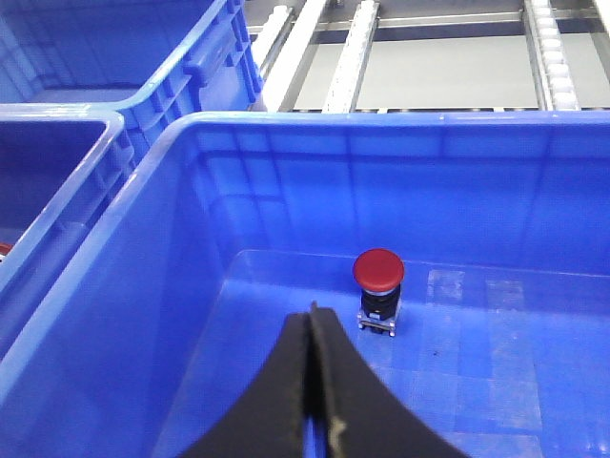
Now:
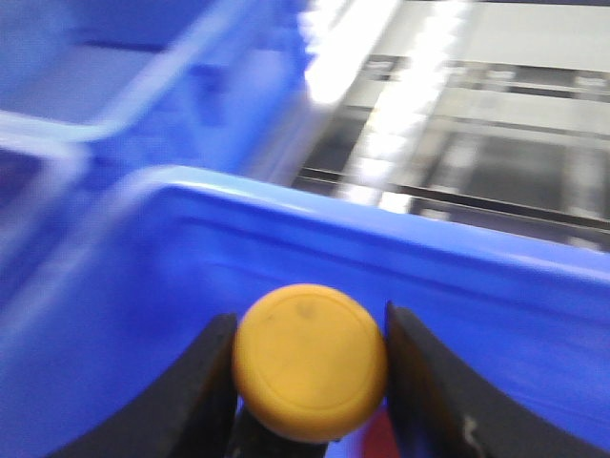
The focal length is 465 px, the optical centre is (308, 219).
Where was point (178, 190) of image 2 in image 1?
[203, 124]
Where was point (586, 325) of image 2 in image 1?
[476, 166]
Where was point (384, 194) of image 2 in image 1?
hidden
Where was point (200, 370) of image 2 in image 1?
on the gripper
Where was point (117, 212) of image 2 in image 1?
[164, 140]
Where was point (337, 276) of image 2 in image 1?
[320, 176]
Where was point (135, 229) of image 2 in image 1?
[174, 156]
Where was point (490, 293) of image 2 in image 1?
[418, 156]
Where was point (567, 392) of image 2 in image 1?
[478, 243]
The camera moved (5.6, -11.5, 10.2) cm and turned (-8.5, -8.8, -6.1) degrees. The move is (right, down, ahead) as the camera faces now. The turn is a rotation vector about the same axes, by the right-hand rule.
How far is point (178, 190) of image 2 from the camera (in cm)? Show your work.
Same point in image 1: (203, 124)
Lens distortion: small
Corrected for the turn = (203, 124) rotated by (8.5, 8.8, 6.1) degrees = (288, 45)
Disparity in y = 45 - 190 = -145 px
Pixels from centre = 45 - 219 = -174 px
Depth = (focal length * move down - pixels from centre * move ahead) / disparity = (465 * (-11.5) - (-174) * 10.2) / (-145) = (-5347.5 - (-1774.8)) / (-145) = -3572.7 / (-145) = 24.6 cm
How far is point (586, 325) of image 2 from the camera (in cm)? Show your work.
Same point in image 1: (476, 166)
Lens distortion: small
Corrected for the turn = (476, 166) rotated by (8.5, 8.8, 6.1) degrees = (577, 112)
Disparity in y = 112 - 325 = -213 px
Pixels from centre = 112 - 219 = -107 px
Depth = (focal length * move down - pixels from centre * move ahead) / disparity = (465 * (-11.5) - (-107) * 10.2) / (-213) = (-5347.5 - (-1091.4)) / (-213) = -4256.1 / (-213) = 20.0 cm
